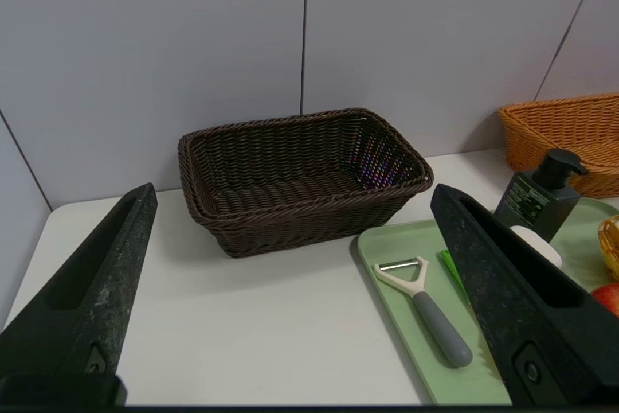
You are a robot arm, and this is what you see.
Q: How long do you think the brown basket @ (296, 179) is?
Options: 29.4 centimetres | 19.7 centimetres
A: 29.4 centimetres
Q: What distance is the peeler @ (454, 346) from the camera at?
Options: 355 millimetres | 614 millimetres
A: 355 millimetres
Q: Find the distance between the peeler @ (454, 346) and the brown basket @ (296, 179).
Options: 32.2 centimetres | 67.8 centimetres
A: 32.2 centimetres
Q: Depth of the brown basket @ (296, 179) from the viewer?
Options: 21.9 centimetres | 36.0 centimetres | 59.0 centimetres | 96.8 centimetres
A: 59.0 centimetres
